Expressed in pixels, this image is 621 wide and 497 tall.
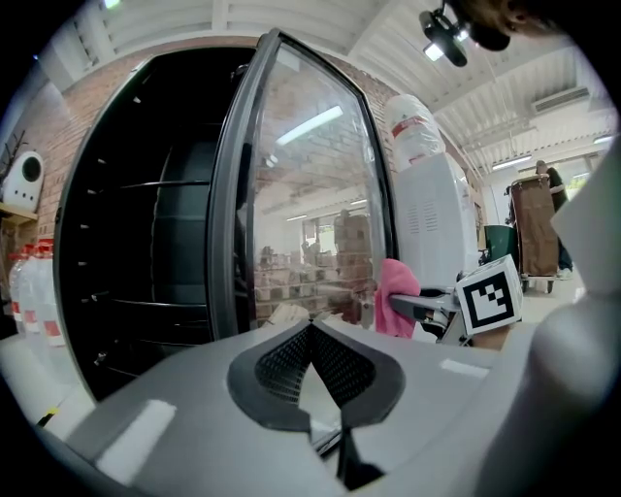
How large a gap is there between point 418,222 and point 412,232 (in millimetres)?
48

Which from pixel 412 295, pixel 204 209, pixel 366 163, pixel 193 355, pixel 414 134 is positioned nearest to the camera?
pixel 193 355

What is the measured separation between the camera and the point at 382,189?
336mm

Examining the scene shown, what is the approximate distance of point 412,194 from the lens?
0.536 meters

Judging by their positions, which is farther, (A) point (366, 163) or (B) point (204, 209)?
(B) point (204, 209)

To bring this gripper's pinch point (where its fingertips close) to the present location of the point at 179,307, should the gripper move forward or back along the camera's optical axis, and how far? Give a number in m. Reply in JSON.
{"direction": "forward", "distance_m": 0.248}

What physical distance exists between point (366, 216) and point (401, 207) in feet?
1.292

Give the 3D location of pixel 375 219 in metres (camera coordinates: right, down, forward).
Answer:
(0.158, -0.068, 0.336)

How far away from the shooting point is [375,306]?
0.266 meters

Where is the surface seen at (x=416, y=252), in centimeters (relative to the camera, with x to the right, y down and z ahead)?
(44.9, 2.1, 53.6)

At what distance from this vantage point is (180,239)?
37.9cm

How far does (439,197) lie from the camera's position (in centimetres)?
43.7

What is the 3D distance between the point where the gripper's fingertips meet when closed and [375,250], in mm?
274

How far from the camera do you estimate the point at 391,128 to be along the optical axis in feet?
1.965

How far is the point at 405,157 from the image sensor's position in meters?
0.569

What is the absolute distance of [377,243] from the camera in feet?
1.091

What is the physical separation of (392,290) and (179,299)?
583 millimetres

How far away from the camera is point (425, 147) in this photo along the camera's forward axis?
1.541 feet

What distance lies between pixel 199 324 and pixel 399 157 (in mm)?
1085

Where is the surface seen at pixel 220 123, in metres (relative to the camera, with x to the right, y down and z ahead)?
(-0.360, -0.503, 0.430)

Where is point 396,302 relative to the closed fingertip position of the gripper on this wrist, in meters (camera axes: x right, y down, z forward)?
(0.138, 0.039, 0.109)

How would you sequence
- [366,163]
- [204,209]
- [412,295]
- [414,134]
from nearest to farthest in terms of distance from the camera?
[412,295]
[366,163]
[204,209]
[414,134]

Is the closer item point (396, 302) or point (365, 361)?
point (365, 361)

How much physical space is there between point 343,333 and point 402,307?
18.4 cm

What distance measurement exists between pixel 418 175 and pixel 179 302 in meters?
1.011

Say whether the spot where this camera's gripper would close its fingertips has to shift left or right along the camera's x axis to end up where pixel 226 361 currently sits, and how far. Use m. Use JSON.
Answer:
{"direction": "left", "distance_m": 0.046}

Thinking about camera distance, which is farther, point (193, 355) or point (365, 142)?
point (365, 142)
